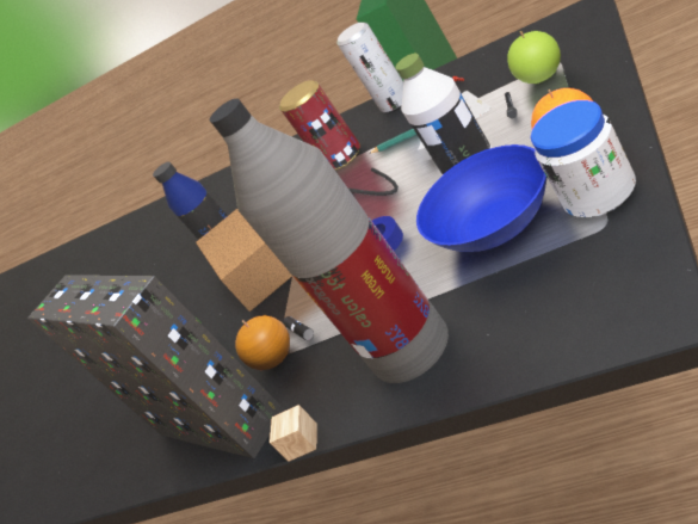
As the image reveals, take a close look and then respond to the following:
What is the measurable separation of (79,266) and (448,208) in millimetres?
815

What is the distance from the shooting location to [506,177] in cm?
90.6

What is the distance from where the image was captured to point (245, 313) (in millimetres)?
1046

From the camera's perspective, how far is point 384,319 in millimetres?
743

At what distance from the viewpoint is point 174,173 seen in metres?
1.11

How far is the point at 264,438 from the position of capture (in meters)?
0.84

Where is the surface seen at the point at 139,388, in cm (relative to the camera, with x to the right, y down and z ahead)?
(-21.4, 12.9, 84.2)

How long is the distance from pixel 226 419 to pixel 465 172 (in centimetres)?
38.0

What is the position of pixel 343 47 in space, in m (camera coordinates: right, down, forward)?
(-0.009, -0.312, 1.168)

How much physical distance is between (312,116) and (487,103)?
244 mm

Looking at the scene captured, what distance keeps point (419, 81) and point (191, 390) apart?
0.42m

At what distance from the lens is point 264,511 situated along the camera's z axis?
6.211 feet

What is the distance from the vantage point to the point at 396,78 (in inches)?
47.42

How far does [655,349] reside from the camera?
0.65m

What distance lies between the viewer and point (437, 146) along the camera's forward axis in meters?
0.95

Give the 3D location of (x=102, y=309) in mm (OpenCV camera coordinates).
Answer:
(-227, 44, 760)

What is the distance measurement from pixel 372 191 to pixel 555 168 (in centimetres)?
34.5

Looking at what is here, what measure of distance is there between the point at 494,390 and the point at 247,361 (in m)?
0.30
